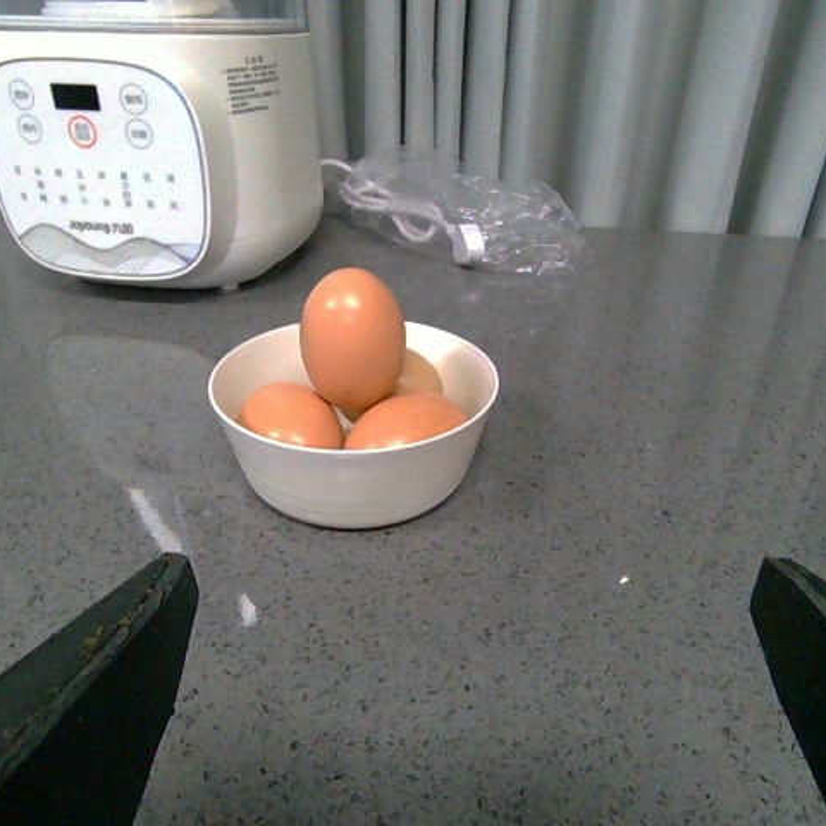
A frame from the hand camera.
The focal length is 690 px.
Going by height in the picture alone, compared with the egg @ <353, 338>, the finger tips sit lower.
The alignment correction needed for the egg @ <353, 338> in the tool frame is 29 millimeters to the left and 35 millimeters down.
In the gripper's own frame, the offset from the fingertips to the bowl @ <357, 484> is 27 millimeters to the left, 76 millimeters down and 129 millimeters forward.
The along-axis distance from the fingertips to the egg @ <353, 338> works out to 170 millimeters.
